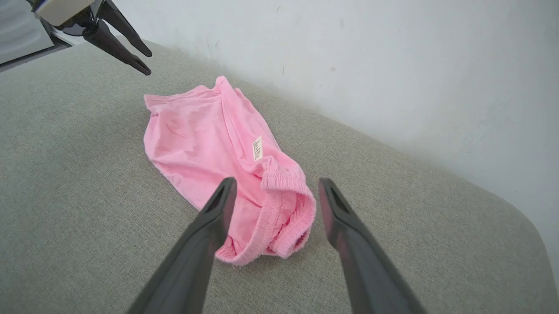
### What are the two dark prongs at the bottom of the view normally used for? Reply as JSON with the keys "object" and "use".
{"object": "gripper fingers", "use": "grasping and holding things"}

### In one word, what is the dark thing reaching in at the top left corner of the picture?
Gripper

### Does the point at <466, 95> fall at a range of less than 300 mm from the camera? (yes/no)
No.

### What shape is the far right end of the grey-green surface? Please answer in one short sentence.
It curves round in a smooth, rounded corner.

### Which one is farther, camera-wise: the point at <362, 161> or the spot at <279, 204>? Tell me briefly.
Farther: the point at <362, 161>

